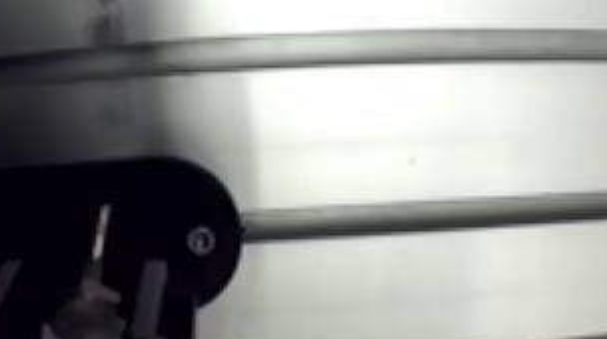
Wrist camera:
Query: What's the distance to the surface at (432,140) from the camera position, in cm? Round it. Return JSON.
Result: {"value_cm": 22}
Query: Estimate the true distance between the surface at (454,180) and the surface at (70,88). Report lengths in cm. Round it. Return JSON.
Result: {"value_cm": 11}
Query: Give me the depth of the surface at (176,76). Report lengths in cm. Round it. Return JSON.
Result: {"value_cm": 21}
